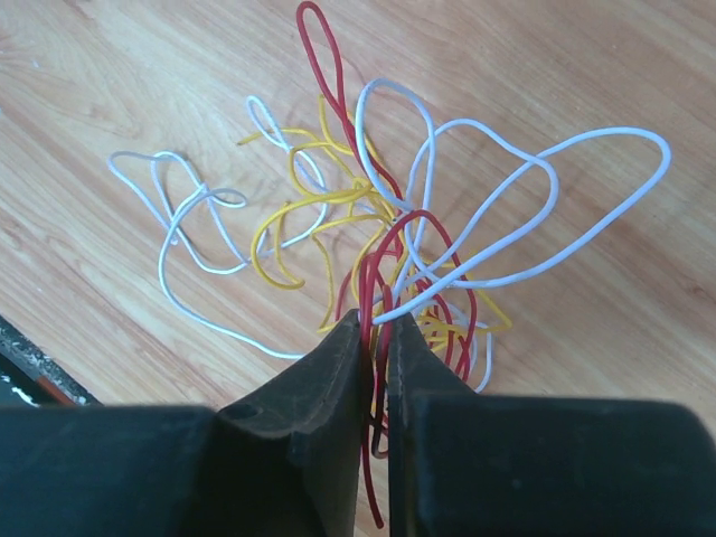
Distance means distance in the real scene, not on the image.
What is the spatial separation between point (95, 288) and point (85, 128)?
0.089 meters

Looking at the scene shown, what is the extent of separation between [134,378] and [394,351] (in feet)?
0.774

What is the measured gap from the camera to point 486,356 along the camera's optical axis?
206 mm

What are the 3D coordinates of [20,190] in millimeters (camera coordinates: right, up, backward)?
(-194, 45, -290)

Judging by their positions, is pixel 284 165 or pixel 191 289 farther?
pixel 191 289

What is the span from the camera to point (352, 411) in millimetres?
104

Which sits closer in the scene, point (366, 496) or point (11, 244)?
point (366, 496)

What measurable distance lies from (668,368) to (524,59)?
0.432ft

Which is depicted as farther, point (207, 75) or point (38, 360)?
point (38, 360)

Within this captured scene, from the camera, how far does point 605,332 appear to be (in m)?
0.185

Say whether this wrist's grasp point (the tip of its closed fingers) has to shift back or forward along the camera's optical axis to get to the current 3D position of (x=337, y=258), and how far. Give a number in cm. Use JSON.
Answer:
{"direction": "forward", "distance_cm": 7.3}

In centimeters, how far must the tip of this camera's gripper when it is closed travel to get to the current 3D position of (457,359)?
7.7

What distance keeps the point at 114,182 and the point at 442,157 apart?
17.7cm

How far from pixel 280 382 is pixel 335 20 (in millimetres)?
162

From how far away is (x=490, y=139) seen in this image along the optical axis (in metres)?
0.185

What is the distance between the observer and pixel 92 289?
0.943 ft

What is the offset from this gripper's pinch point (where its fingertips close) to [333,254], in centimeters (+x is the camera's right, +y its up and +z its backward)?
(-1.6, 2.4, -7.4)

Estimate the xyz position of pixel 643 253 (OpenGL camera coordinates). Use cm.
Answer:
(10.8, 0.6, -17.3)

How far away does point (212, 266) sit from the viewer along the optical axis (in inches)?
9.88

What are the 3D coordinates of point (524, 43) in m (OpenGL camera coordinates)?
(0.062, 0.084, -0.172)

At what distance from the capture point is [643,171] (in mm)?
167

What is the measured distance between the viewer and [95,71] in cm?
24.9

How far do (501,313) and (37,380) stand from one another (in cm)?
31.4

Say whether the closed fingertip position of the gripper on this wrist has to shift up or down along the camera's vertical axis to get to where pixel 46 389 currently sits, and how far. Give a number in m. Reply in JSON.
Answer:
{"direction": "down", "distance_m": 0.064}

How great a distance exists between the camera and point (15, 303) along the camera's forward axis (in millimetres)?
317

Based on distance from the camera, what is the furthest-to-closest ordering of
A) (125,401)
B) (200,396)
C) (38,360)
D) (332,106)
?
1. (38,360)
2. (125,401)
3. (200,396)
4. (332,106)

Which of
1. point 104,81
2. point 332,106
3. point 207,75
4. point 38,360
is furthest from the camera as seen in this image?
point 38,360
